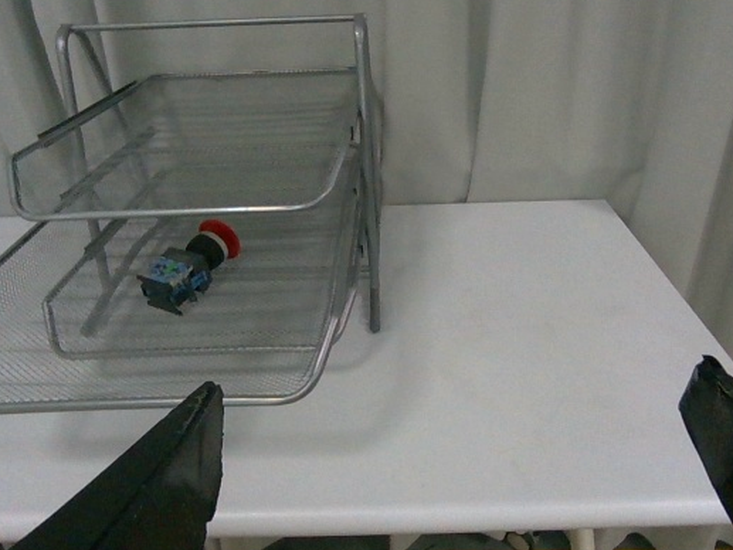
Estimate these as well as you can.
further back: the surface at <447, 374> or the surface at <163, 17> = The surface at <163, 17>
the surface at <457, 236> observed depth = 67 cm
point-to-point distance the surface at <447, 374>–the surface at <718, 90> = 46 cm
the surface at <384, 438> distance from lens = 43 cm
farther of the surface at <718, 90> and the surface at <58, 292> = The surface at <718, 90>
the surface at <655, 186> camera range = 70 cm
